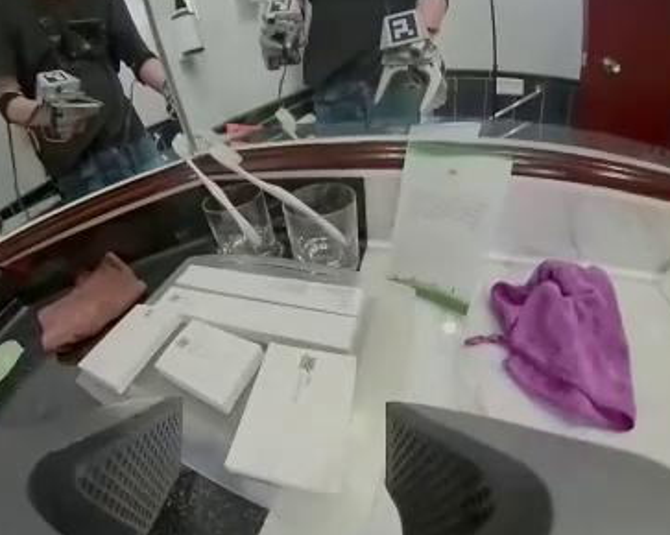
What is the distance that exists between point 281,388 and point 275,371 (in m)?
0.013

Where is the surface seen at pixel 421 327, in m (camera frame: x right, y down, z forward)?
(0.082, 0.056, 0.259)

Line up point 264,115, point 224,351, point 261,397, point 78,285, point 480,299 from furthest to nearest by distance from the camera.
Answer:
point 264,115 > point 78,285 > point 480,299 > point 224,351 > point 261,397

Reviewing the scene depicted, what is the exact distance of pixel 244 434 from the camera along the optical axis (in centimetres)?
13.9

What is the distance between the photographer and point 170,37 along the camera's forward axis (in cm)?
50.0

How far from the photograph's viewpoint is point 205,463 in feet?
0.431

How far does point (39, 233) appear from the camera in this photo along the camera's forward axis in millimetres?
274

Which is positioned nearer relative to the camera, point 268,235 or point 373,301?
point 373,301

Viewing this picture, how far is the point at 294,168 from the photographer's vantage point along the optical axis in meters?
0.317

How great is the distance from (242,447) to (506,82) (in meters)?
2.519

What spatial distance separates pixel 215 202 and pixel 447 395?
0.328m

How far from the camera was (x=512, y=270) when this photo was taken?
0.994 ft

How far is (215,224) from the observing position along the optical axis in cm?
31.4

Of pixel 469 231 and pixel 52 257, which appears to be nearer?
pixel 469 231

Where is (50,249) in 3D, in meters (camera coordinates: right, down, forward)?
(-0.439, -0.026, 0.297)

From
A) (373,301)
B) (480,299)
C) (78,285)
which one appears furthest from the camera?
(78,285)

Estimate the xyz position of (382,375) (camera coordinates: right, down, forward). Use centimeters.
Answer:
(3.6, 7.8, 19.6)

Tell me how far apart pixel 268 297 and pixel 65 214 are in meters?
0.352

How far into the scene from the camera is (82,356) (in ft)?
0.795

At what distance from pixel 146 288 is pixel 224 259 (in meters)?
0.144

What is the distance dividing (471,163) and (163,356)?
0.972 feet

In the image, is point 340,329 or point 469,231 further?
point 469,231

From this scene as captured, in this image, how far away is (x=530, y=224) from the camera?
0.287 m
